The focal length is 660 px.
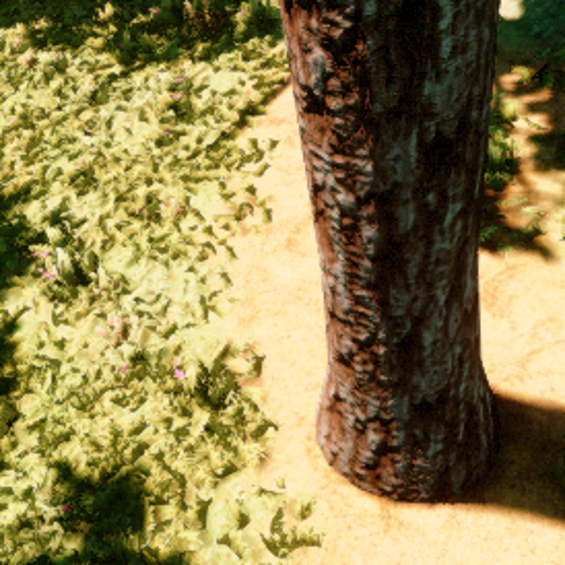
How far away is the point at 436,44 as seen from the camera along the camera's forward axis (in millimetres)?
2594

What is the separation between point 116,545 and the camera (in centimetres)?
559

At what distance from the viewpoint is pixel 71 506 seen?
19.5 feet

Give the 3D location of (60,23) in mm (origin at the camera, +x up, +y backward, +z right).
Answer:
(5132, -12032, -4393)

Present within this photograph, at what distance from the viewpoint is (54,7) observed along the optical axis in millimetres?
12576

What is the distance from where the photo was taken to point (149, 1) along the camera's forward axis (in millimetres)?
12027

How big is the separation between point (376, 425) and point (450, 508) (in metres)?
1.03

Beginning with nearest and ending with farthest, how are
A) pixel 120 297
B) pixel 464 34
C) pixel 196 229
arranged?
pixel 464 34, pixel 120 297, pixel 196 229

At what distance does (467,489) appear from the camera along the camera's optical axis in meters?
5.47

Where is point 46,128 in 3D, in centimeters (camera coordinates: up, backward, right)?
(246, -986, -379)

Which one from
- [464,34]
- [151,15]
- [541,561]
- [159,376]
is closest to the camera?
[464,34]

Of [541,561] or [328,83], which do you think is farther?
[541,561]

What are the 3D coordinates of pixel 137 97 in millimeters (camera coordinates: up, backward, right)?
(2921, -9900, -2312)

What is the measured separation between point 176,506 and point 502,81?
20.9ft

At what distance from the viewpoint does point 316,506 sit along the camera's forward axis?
5.69 m

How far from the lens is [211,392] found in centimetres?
613

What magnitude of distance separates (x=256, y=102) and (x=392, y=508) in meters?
5.90

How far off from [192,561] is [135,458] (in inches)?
41.8

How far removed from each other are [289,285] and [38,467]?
3.08 meters

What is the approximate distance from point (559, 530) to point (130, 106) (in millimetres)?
7752

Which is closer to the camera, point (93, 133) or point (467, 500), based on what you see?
point (467, 500)

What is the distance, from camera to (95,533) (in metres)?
5.70

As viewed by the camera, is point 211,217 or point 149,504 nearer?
point 149,504
